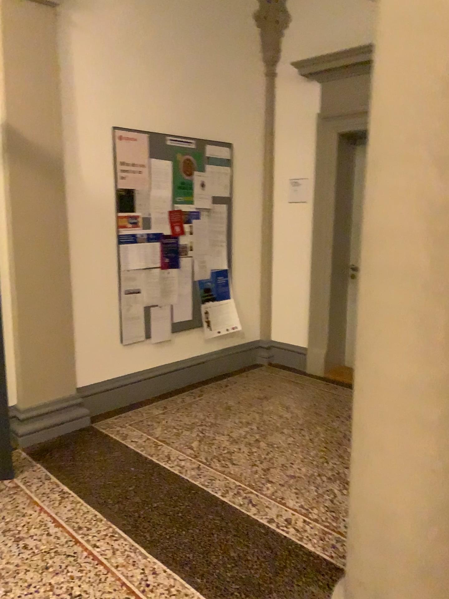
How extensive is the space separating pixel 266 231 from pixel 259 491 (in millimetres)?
2752

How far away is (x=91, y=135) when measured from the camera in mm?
3521

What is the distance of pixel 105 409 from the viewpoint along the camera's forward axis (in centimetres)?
374

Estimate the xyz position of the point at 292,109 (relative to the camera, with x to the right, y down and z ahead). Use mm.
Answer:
(626, -1665, 4531)

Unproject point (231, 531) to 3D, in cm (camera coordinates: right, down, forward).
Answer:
(4, 112, 235)

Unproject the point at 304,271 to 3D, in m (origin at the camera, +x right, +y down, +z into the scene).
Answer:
(0.74, -0.20, 4.59)

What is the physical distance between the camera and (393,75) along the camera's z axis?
127 cm

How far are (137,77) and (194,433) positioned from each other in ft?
8.62

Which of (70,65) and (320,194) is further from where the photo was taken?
(320,194)

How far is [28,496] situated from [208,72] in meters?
3.47

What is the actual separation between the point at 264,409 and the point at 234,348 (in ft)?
3.44

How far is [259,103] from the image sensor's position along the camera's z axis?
4.66 m

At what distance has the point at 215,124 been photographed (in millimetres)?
4355

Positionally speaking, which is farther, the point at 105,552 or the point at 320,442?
the point at 320,442

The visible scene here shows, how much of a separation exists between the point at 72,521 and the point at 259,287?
9.71 ft

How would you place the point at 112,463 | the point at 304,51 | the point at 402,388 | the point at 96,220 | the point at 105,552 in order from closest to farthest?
the point at 402,388
the point at 105,552
the point at 112,463
the point at 96,220
the point at 304,51

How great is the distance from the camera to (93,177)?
3574 millimetres

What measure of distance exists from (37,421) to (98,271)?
3.69 ft

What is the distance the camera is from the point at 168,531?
235 cm

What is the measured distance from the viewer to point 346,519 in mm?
1562

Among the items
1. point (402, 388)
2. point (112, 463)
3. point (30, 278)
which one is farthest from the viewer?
point (30, 278)

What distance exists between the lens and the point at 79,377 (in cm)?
363
